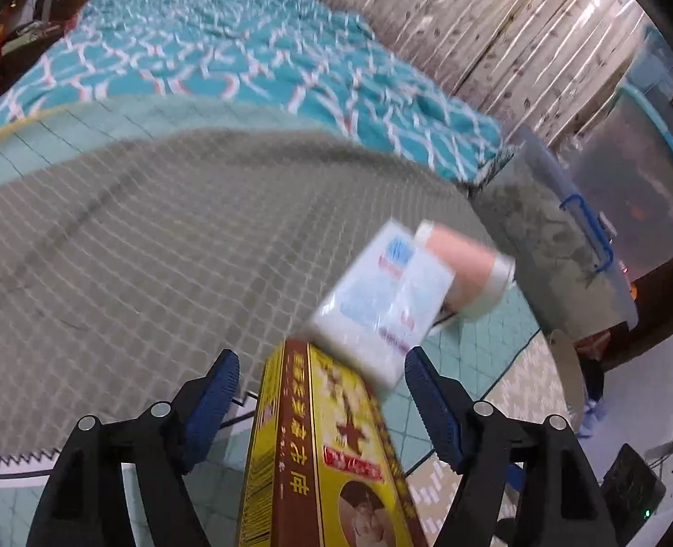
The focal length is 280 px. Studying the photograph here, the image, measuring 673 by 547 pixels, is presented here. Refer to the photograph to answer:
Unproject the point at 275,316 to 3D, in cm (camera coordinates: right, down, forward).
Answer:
(-3.8, 2.7, 17.0)

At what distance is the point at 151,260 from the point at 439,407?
0.174 m

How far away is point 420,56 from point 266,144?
1.318 m

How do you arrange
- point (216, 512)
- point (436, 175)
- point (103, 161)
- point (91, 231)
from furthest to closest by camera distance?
point (436, 175) > point (103, 161) > point (91, 231) > point (216, 512)

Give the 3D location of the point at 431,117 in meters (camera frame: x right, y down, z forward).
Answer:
(0.257, -0.415, 0.633)

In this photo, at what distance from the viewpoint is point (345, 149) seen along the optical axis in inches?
12.07

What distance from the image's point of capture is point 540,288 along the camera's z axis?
47.9 cm

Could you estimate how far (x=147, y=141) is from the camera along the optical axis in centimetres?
18.8

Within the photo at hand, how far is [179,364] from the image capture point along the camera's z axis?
12.6 cm

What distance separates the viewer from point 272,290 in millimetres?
180

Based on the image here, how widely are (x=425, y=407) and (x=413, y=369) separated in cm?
1.9

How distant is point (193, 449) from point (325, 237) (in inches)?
7.44

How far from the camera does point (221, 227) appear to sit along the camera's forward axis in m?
0.188

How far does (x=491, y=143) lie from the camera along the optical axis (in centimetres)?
64.3

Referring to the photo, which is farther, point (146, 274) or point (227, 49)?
point (227, 49)

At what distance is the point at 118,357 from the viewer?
0.361ft

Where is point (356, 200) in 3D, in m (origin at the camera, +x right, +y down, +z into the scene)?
(0.020, -0.074, 0.278)

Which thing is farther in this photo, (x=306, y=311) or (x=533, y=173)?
(x=533, y=173)

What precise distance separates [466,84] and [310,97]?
107.1 cm

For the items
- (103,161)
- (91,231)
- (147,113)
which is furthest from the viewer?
(147,113)

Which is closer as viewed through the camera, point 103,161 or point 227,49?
point 103,161

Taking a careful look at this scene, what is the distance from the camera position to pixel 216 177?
0.692 ft

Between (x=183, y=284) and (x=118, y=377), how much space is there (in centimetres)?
6.9
